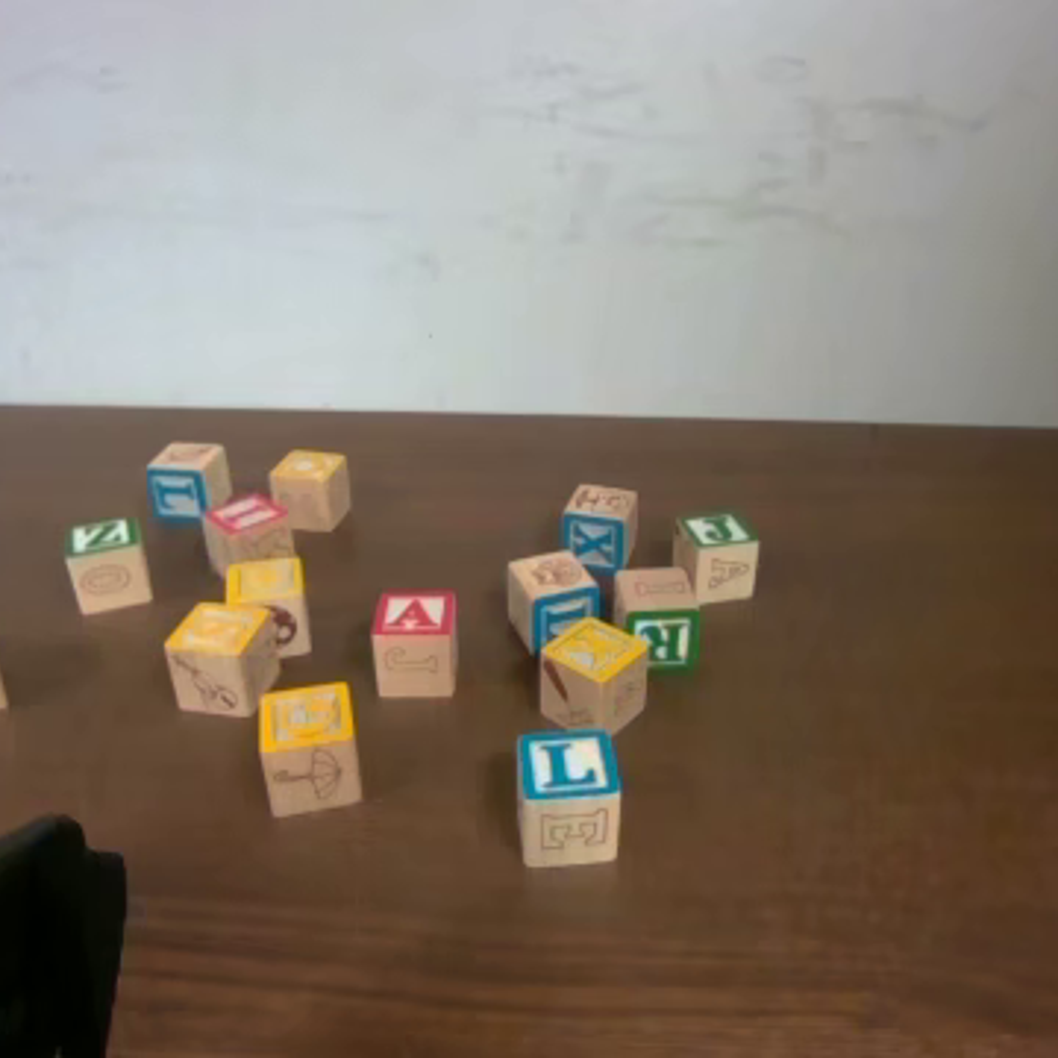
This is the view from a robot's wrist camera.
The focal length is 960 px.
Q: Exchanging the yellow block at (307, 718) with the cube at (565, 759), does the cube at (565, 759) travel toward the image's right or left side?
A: Left
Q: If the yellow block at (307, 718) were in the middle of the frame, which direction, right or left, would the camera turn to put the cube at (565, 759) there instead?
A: Right
